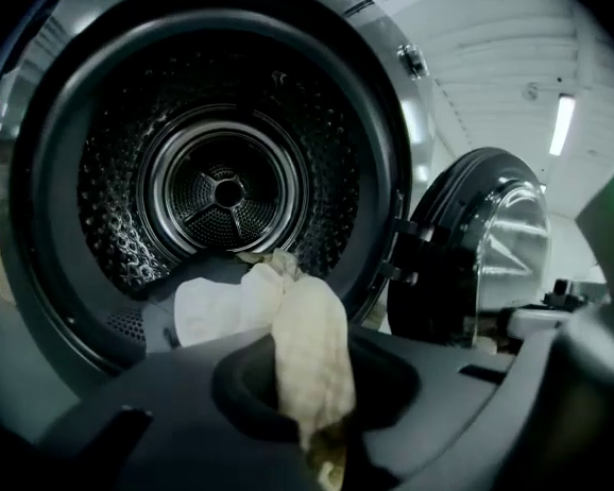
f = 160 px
Question: Give the depth of the drum at [223, 191] relative to the camera.
a) 0.051 m b) 0.233 m c) 0.498 m d) 0.109 m
Answer: c) 0.498 m

Question: Which has more distance from the camera: the point at [338, 188] or the point at [262, 204]?
a) the point at [262, 204] b) the point at [338, 188]
Answer: a) the point at [262, 204]

Question: In this picture, how far from the camera is the point at [429, 196]?
a) 0.088 m b) 0.186 m c) 0.041 m
Answer: b) 0.186 m

Question: does the point at [362, 318] exceed 0.1 m in distance from the camera
a) Yes b) No
Answer: a) Yes

